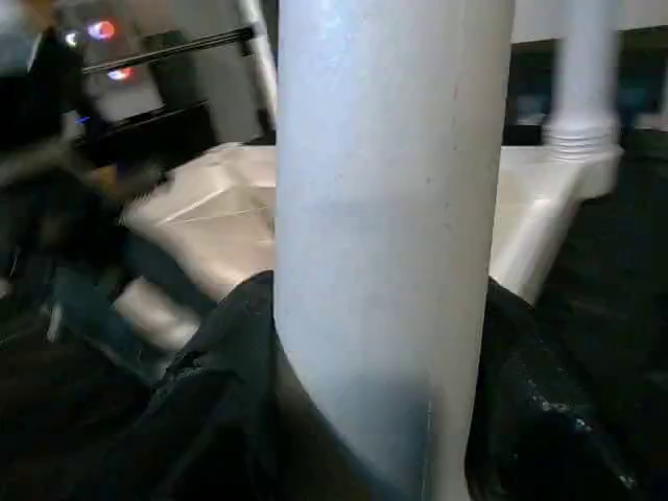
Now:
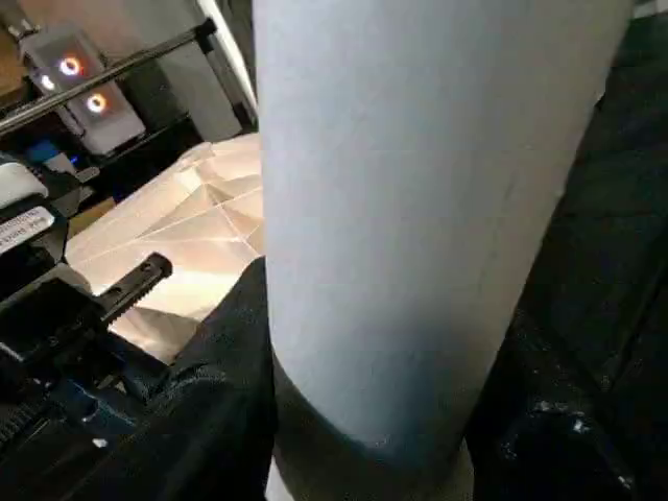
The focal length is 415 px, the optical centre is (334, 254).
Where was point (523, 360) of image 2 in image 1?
on the gripper
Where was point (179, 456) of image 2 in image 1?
on the gripper
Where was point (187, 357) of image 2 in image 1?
on the gripper
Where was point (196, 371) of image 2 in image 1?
on the gripper
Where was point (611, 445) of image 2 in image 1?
on the gripper
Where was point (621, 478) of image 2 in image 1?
on the gripper
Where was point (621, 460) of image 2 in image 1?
on the gripper
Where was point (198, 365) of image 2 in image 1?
on the gripper
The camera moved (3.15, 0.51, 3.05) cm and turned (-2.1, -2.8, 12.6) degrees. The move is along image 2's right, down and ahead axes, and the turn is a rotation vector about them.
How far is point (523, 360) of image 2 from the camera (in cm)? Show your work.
Match in image 1: it moves with the camera, so can't triangulate
Depth by eye ≈ 6.7 cm
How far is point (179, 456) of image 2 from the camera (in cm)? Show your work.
Match in image 1: it moves with the camera, so can't triangulate
Depth by eye ≈ 4.9 cm
